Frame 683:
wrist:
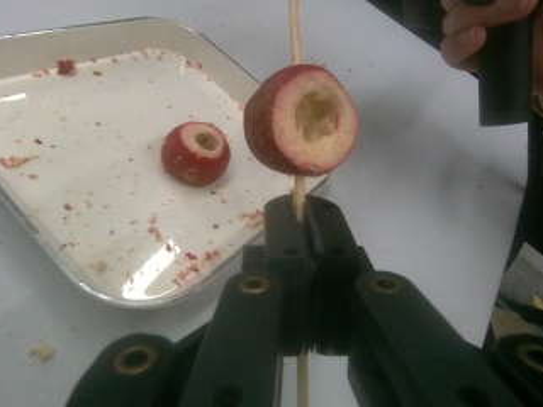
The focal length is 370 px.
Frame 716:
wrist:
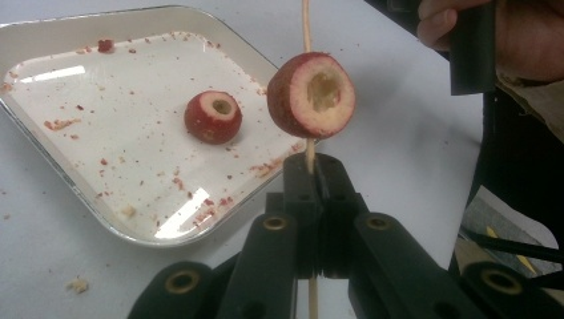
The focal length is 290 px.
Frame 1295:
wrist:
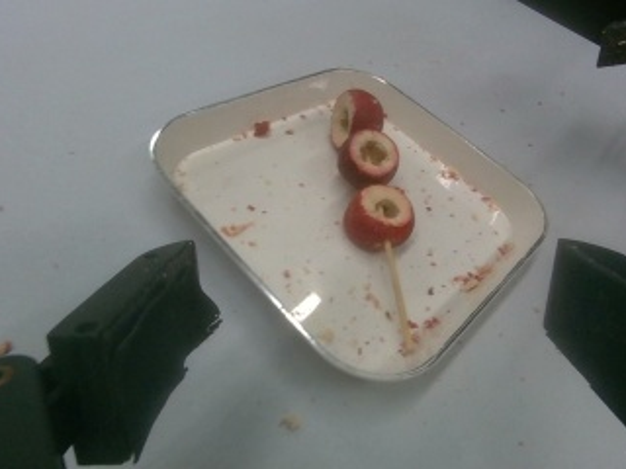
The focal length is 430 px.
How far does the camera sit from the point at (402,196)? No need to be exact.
0.19 m, roughly.
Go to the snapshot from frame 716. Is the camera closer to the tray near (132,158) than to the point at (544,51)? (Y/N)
Y
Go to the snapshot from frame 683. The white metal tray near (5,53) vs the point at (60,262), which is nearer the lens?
The point at (60,262), by the look of it.
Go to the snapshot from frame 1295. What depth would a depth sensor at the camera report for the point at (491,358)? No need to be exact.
0.17 m from the camera.
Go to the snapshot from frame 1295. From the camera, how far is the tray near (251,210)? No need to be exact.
It's roughly 0.19 m from the lens.
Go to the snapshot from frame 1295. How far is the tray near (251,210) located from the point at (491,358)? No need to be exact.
That's roughly 0.12 m.
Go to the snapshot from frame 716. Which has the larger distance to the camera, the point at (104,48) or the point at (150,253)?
That's the point at (104,48).
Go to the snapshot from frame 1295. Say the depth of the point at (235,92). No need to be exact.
0.25 m.
